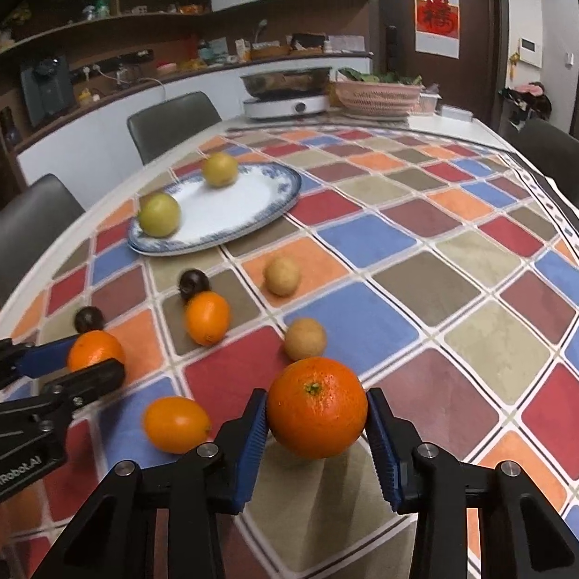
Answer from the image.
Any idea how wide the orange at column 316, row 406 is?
3.7 centimetres.
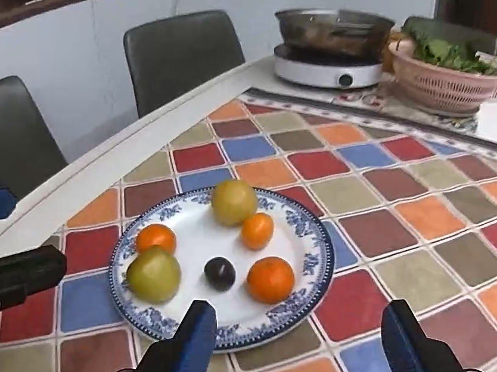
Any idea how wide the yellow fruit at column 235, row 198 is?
4.5 centimetres.
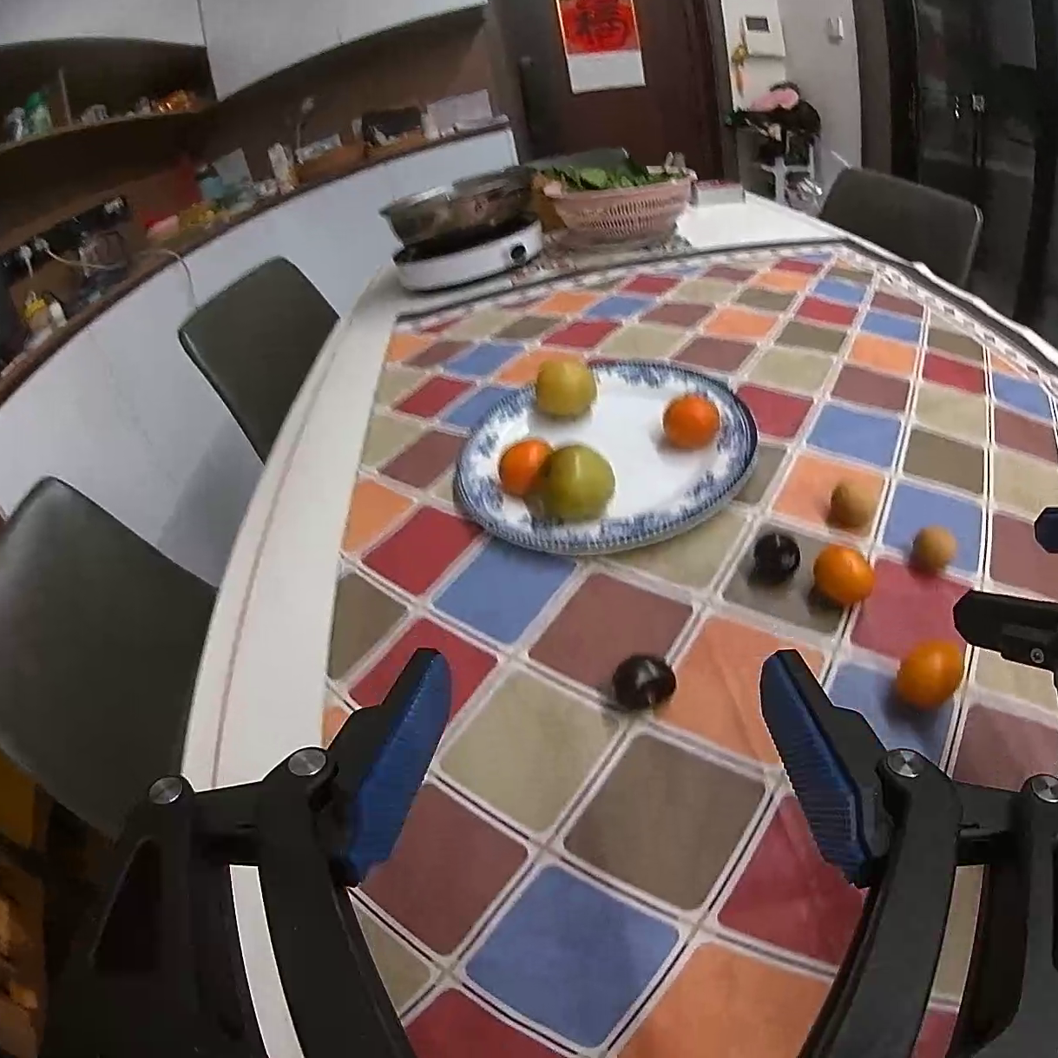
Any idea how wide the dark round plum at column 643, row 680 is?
2.9 centimetres.
